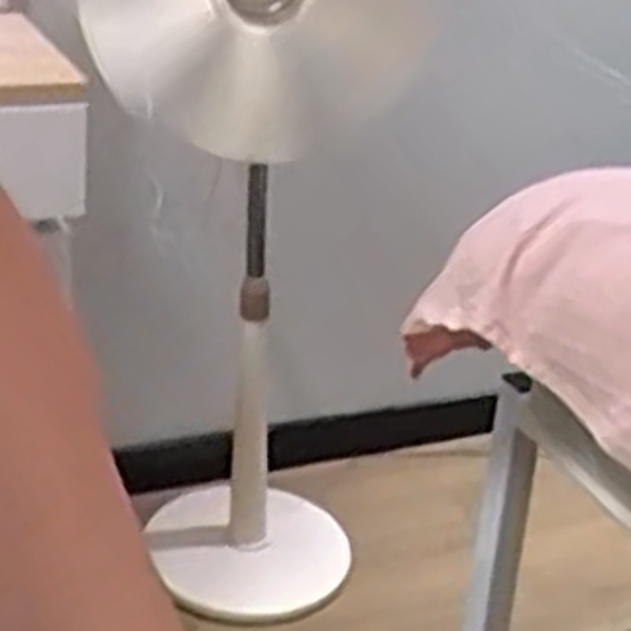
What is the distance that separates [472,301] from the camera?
1116 millimetres

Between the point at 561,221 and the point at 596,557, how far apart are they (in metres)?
0.746

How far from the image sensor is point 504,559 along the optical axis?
53.75 inches

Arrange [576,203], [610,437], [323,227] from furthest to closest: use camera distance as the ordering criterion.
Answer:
1. [323,227]
2. [576,203]
3. [610,437]

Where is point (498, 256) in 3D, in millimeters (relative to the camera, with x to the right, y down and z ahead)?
(171, -56, 1132)

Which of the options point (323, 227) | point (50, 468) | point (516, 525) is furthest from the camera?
point (323, 227)

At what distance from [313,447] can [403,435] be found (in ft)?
0.600

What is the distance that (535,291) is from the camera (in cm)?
108.3

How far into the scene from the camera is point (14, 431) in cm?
35.7

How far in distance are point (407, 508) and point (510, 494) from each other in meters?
0.439

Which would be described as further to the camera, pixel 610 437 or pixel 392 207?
pixel 392 207

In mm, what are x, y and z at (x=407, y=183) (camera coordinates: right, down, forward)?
(113, -162, 1471)

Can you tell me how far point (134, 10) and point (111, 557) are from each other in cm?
105.5

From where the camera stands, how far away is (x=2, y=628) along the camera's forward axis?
36.6cm

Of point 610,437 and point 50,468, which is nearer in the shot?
point 50,468

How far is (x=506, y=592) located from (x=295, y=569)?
0.321 meters

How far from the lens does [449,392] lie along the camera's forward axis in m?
1.522

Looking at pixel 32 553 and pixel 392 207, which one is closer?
pixel 32 553

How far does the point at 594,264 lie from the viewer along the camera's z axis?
1.030 metres

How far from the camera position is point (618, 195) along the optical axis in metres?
1.081

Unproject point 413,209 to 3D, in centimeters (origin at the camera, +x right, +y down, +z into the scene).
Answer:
(12.0, -13.0, 146.7)

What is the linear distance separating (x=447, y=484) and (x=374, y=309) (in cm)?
38.0

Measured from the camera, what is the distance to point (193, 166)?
1475 millimetres
